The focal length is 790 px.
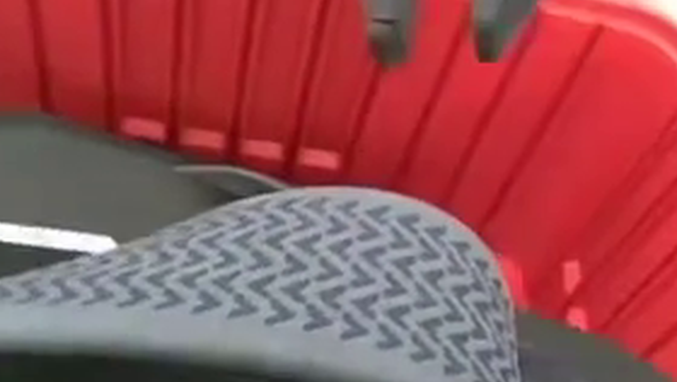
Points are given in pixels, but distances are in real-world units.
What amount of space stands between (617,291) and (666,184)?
0.209 feet

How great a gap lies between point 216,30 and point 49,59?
0.276 ft

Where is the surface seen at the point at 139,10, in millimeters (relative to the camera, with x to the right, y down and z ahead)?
(-87, -80, 366)

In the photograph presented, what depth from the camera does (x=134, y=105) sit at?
1.359 feet

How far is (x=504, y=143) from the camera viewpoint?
0.429 meters

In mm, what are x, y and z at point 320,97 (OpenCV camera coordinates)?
(-8, -47, 403)

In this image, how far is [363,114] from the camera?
0.411 metres

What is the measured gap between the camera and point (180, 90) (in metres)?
0.405

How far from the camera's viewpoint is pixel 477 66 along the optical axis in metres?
0.388

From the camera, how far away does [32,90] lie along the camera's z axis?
0.407 metres

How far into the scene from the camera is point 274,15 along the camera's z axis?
14.32 inches

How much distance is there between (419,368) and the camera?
7.2 centimetres

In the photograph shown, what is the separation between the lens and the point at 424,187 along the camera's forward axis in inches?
18.15

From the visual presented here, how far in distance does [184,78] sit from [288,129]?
0.059 meters

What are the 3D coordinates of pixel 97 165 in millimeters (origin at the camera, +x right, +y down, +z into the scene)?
(-106, -11, 367)
